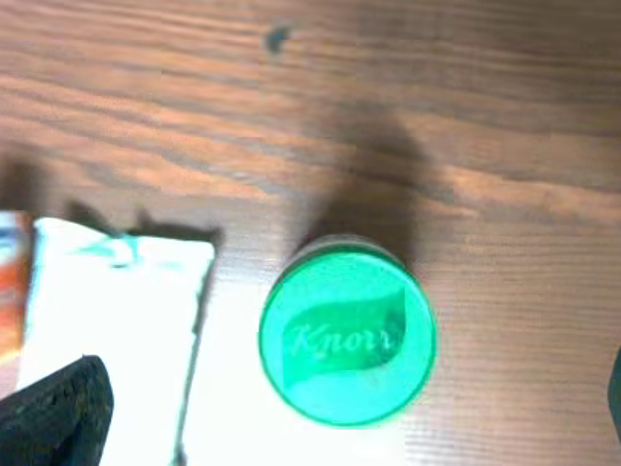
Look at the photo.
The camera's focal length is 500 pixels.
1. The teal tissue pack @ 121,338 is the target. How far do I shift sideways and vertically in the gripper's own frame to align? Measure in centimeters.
left: 11.2 cm, down: 8.2 cm
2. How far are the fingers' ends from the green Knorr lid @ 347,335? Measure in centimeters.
8.3 cm
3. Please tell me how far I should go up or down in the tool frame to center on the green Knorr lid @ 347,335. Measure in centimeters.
down: 4.2 cm
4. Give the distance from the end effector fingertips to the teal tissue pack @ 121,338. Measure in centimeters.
18.2 cm
